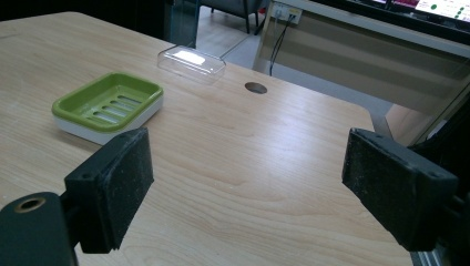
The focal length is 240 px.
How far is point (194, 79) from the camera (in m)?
0.49
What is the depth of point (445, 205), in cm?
6.4
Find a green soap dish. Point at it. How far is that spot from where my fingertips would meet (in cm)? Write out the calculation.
Where the fingertips would meet: at (253, 146), depth ≈ 11.2 cm
Green soap dish: at (110, 106), depth ≈ 34.9 cm
Forward = object depth - fingertip depth = 34.9 - 11.2 = 23.7 cm
Right of the fingertips ≈ -19.0 cm
Down from the fingertips ≈ -4.4 cm
Total distance = √(forward² + right² + down²) = √(23.7² + (-19.0)² + (-4.4)²) = 30.7 cm
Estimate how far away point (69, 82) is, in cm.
39.0
